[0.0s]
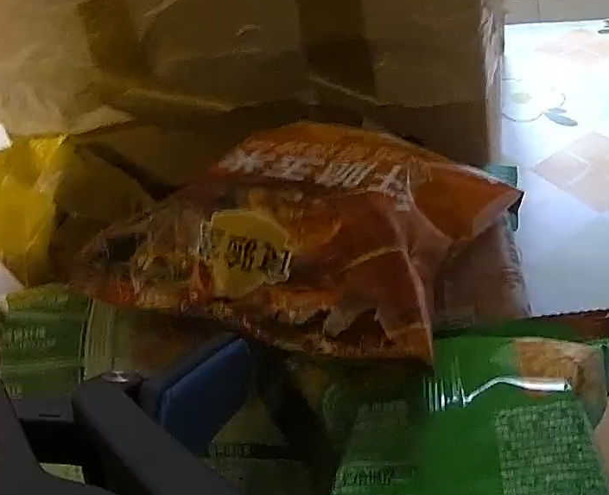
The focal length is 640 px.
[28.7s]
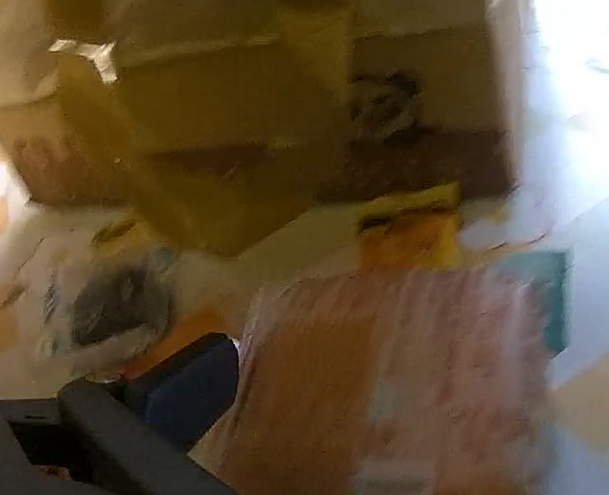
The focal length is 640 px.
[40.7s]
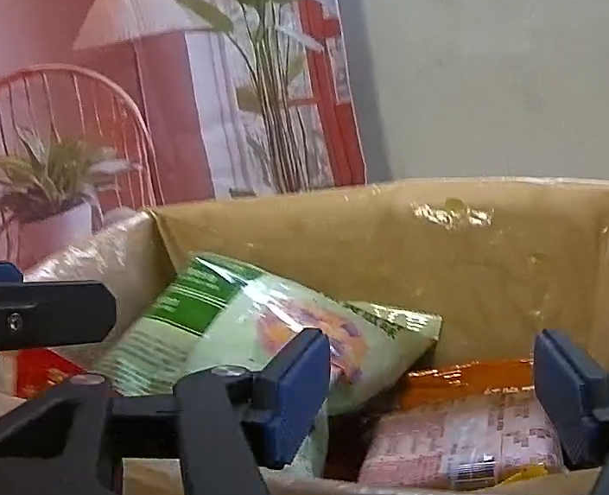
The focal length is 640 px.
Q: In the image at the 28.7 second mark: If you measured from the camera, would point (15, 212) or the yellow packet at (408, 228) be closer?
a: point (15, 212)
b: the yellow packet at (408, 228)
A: b: the yellow packet at (408, 228)
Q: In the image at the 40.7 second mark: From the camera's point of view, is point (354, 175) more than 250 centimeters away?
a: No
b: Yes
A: a: No
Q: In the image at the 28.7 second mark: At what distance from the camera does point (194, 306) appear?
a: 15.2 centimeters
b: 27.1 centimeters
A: b: 27.1 centimeters
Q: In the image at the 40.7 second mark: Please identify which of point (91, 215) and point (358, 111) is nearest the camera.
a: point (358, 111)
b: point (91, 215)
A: b: point (91, 215)
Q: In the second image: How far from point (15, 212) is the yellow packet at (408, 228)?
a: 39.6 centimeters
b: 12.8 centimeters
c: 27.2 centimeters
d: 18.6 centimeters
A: c: 27.2 centimeters
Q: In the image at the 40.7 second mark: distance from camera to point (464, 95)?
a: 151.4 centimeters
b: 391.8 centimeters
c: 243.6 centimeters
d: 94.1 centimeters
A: a: 151.4 centimeters
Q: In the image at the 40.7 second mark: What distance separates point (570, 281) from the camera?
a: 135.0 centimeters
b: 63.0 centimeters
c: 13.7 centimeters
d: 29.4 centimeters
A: d: 29.4 centimeters
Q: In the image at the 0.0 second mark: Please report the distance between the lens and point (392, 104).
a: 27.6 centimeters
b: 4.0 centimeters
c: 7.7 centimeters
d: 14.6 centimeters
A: a: 27.6 centimeters
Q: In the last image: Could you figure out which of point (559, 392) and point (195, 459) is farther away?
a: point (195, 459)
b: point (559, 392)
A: b: point (559, 392)
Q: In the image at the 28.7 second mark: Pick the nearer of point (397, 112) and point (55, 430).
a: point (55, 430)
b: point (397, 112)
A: a: point (55, 430)
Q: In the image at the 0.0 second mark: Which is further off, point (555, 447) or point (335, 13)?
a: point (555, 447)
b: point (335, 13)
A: b: point (335, 13)
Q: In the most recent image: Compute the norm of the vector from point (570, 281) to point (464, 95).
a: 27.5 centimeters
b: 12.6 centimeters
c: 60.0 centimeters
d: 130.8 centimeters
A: d: 130.8 centimeters
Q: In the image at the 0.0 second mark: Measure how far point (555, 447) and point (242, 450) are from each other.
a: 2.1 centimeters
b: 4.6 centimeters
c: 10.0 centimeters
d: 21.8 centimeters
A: c: 10.0 centimeters
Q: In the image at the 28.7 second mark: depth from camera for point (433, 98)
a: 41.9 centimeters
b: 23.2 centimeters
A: b: 23.2 centimeters
